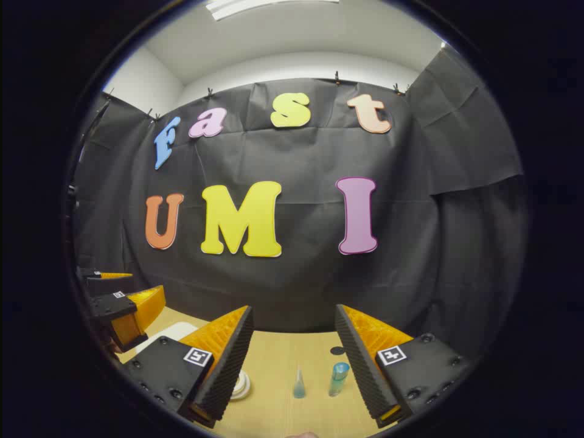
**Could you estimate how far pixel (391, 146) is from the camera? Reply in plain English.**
Relative to the camera, pixel (391, 146) sits at a depth of 70.9 centimeters.

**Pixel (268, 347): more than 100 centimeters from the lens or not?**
No

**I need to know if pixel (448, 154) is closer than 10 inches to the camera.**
No

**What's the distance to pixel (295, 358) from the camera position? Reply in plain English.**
From the viewpoint of this photo, pixel (295, 358) is 49.4 centimeters away.

